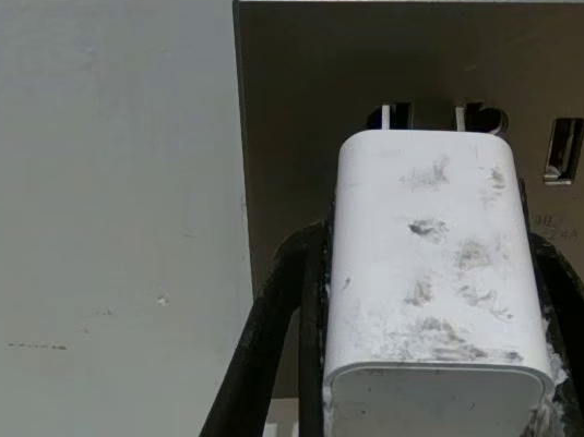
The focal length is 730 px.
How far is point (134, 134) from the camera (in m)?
0.14
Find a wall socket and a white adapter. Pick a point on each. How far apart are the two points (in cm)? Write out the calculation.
Wall socket: at (579, 65), depth ~ 12.6 cm
White adapter: at (438, 373), depth ~ 9.2 cm
Offset across the image ~ 5.7 cm
Depth offset = 12.6 - 9.2 = 3.4 cm
Distance = sqrt(offset across the image**2 + depth offset**2) = sqrt(5.7**2 + 3.4**2) = 6.6 cm
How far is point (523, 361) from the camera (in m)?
0.09
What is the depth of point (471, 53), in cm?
12.4
